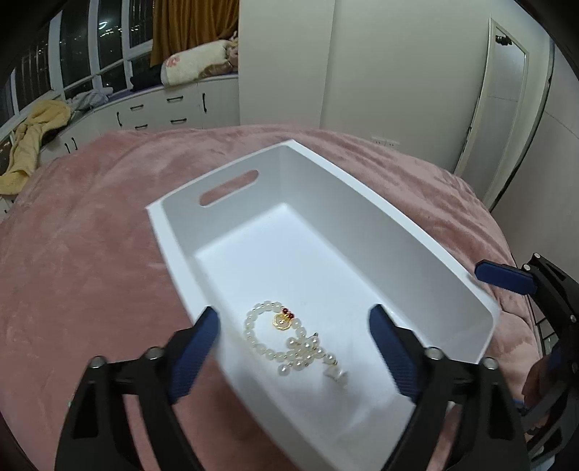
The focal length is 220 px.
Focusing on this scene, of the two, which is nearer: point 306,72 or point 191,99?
point 306,72

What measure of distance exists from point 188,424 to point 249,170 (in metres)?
0.277

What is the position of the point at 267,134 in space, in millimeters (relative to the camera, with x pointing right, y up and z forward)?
(-53, 250, 437)

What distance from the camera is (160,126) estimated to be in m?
1.191

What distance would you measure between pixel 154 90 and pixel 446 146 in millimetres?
1857

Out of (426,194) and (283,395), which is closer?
(283,395)

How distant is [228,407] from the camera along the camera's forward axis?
0.520 ft

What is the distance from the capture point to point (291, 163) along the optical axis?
252 mm

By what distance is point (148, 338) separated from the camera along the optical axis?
0.189 m

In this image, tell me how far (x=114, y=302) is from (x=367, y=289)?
1.003ft

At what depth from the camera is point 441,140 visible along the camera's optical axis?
3.019 feet

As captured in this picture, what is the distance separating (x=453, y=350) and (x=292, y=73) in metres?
1.011

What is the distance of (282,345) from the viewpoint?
0.203 m

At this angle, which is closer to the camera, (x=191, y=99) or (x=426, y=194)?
(x=426, y=194)

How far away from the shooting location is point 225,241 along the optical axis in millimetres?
277

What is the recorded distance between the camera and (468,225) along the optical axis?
277mm

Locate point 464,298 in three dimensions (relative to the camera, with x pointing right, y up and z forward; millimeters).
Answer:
(140, -40, 136)
